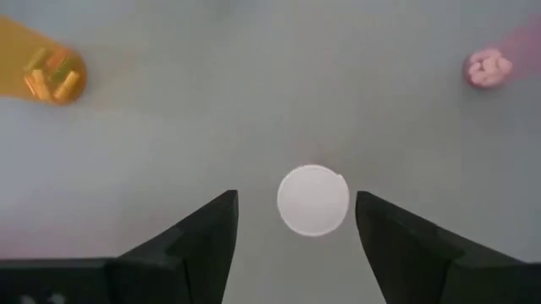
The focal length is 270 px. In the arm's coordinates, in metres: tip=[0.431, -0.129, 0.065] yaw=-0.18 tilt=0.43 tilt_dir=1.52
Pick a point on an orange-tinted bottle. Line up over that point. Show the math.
Orange-tinted bottle: at (42, 67)
Where the gripper would land: (295, 193)
Gap right in the picture ≈ -0.143 m
Gap up in the picture ≈ 0.072 m
Picture right, in the arm's axes = (cos(yaw), sin(yaw)) = (cos(-0.18), sin(-0.18)) = (0.984, -0.179)
Picture up, in the arm's axes = (-sin(yaw), cos(yaw)) = (0.179, 0.984)
Move = gap right · picture right + gap up · picture up = -0.143 · (0.984, -0.179) + 0.072 · (0.179, 0.984) = (-0.128, 0.096) m
Goal = tip + move = (0.431, -0.129) + (-0.128, 0.096) = (0.303, -0.033) m
Length of the move = √((-0.128)² + 0.096²) = 0.160 m
Lined up to begin with (within 0.02 m)? 0.160 ≥ 0.02, so no
